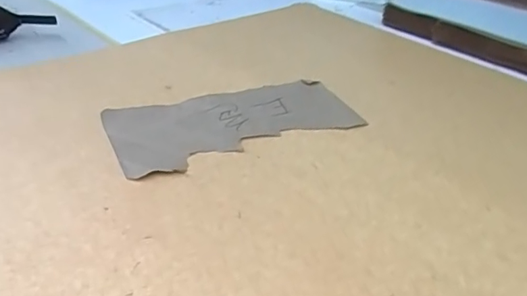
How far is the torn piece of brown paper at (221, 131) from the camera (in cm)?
59.2
